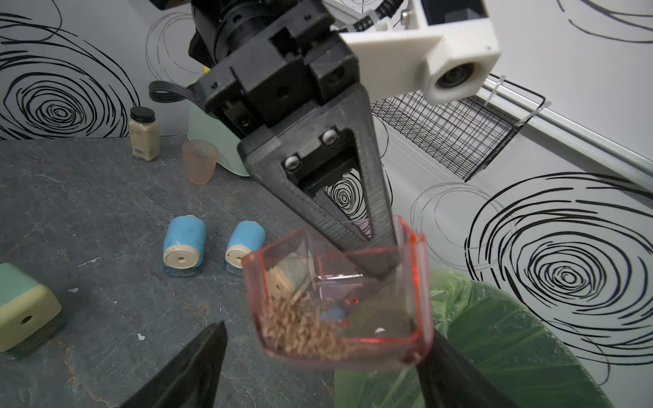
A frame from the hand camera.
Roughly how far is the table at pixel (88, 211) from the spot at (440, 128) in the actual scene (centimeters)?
69.5
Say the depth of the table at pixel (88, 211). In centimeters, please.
40.7
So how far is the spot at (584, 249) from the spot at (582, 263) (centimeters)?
2.5
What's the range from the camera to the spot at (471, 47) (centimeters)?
11.1
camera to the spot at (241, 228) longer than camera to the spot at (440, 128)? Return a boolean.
False
